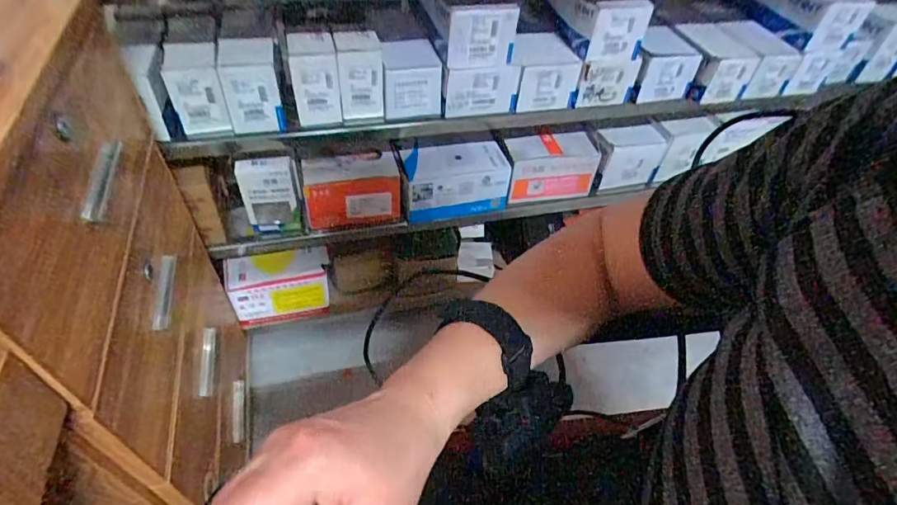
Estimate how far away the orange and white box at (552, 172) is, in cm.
97.0
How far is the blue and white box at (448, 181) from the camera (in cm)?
92.5
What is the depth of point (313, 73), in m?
0.70
